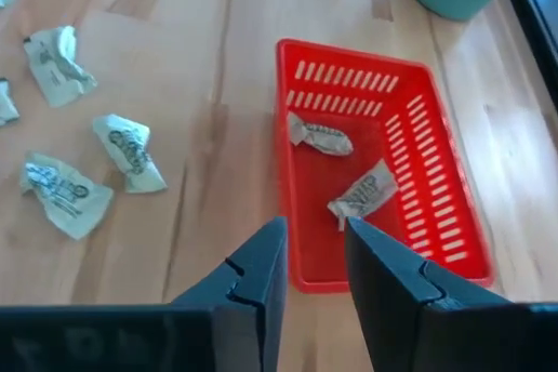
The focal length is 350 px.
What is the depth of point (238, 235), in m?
0.214
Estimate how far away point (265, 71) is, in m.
0.278
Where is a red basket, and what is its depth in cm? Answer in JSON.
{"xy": [358, 92], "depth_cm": 25.6}
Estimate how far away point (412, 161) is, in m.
0.246
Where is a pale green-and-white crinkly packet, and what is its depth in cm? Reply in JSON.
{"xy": [74, 198], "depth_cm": 18.9}
